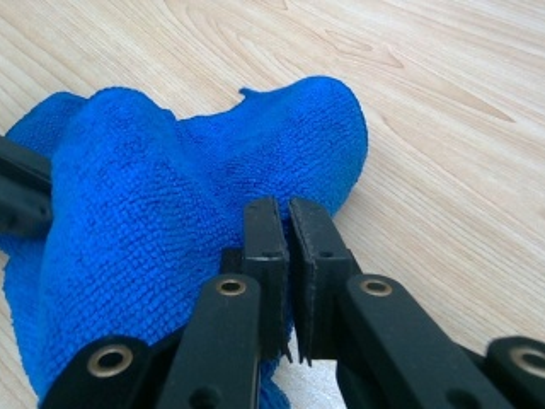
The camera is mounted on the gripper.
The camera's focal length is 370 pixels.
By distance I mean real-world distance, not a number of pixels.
How far apart, point to point, are the spot at x=167, y=79 and the spot at x=133, y=249? Answer: About 17.1 cm apart.
How far apart, point to point, are the spot at x=22, y=305 and the spot at x=191, y=126? Answer: About 9.9 cm apart.
How far apart, point to point, are the spot at x=17, y=29 and the spot at x=286, y=167? Answer: About 24.9 cm apart.
How much more distant from the viewpoint is the spot at x=191, y=126 than the spot at x=286, y=167? Answer: Something like 4.2 cm.
Which is the closer of the two, the spot at x=22, y=305 or the spot at x=167, y=79? Answer: The spot at x=22, y=305 is nearer the lens.
